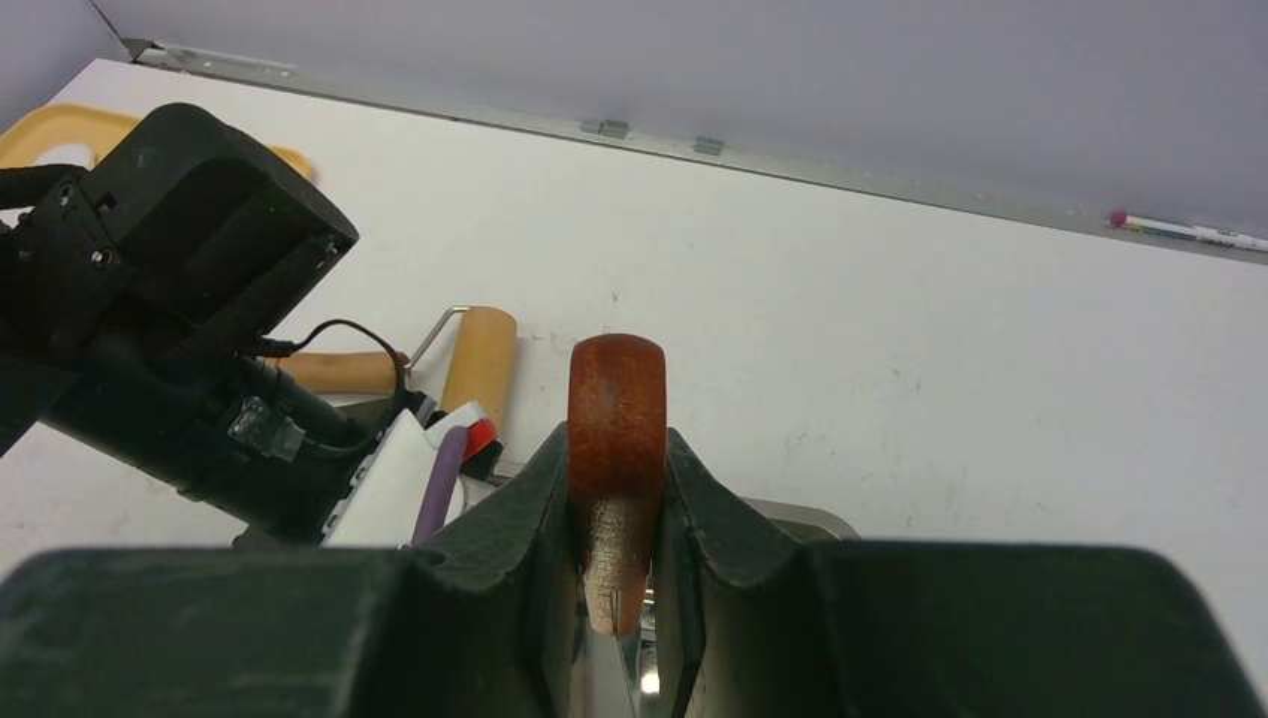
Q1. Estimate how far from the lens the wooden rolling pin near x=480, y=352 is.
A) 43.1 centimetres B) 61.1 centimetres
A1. A

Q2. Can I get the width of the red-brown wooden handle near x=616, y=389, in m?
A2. 0.016 metres

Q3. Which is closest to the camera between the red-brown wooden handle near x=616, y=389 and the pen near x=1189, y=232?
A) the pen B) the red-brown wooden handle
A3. B

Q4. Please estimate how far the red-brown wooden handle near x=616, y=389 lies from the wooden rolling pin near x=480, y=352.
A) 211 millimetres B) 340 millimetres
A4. B

